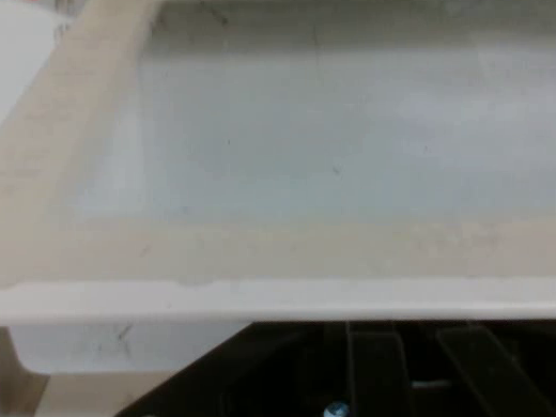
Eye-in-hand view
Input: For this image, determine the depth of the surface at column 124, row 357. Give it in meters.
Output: 0.300 m
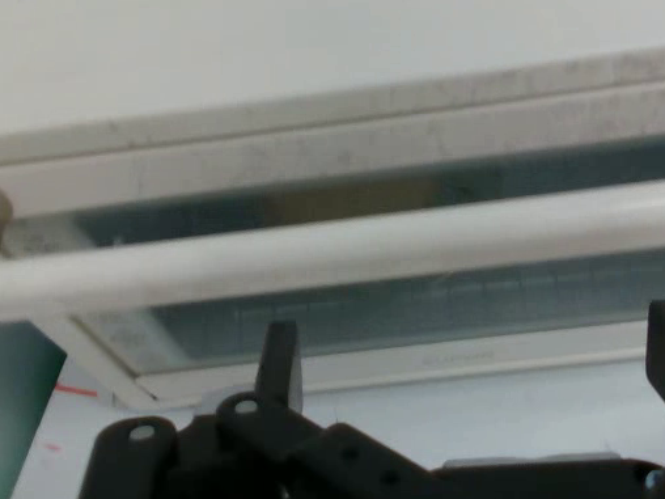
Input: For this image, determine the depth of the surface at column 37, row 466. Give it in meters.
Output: 0.558 m
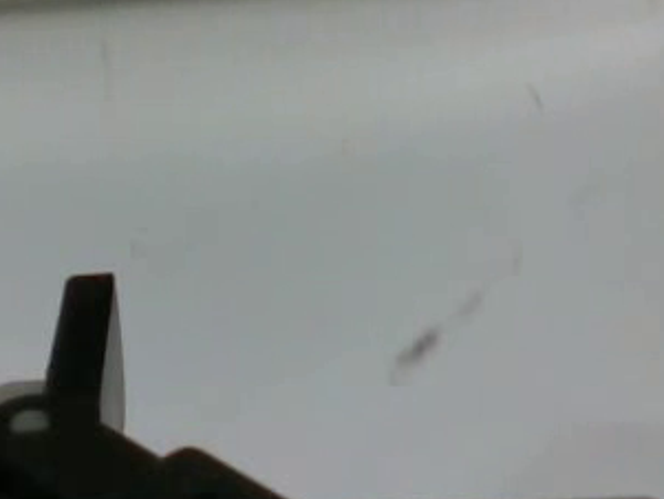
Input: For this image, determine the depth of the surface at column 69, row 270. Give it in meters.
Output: 0.505 m
